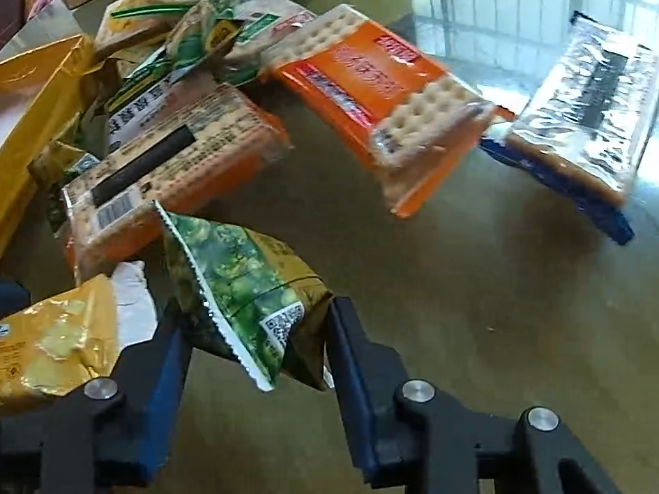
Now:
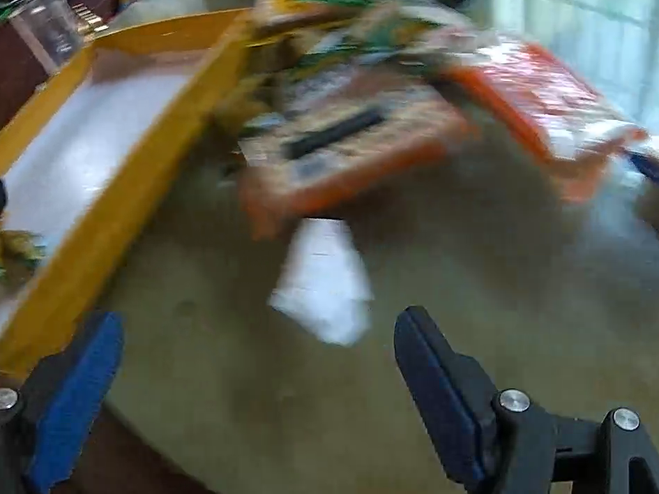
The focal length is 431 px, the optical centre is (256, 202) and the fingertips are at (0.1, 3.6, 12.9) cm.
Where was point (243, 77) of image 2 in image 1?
[77, 110]
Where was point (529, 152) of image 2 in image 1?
[356, 155]
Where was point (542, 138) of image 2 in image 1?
[365, 139]
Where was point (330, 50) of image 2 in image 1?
[148, 70]
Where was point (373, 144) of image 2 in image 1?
[173, 173]
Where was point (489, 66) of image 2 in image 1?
[308, 60]
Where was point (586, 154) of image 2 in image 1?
[422, 151]
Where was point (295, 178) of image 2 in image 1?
[100, 224]
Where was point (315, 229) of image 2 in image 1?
[123, 276]
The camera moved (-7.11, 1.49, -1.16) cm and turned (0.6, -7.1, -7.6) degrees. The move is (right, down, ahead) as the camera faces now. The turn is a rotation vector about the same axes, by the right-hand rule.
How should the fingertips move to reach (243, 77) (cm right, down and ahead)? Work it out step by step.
In image 1: (77, 110)
Lens distortion: too large to triangulate
Depth ≈ 31.6 cm
Right of the camera ≈ -1.0 cm
Down from the camera ≈ -9.5 cm
From the fingertips = (right, down, depth) - fingertips = (-1.0, -9.5, 31.6) - (0.1, 3.6, 12.9) = (-1.1, -13.1, 18.7) cm
Would the fingertips close on that exact spot? no
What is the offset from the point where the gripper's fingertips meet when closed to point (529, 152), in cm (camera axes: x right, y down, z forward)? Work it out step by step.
In image 1: (356, 155)
Lens distortion: too large to triangulate
Depth ≈ 18.4 cm
Right of the camera ≈ 13.7 cm
Down from the camera ≈ -2.5 cm
From the fingertips = (right, down, depth) - fingertips = (13.7, -2.5, 18.4) - (0.1, 3.6, 12.9) = (13.6, -6.1, 5.5) cm
Would the fingertips close on that exact spot? no
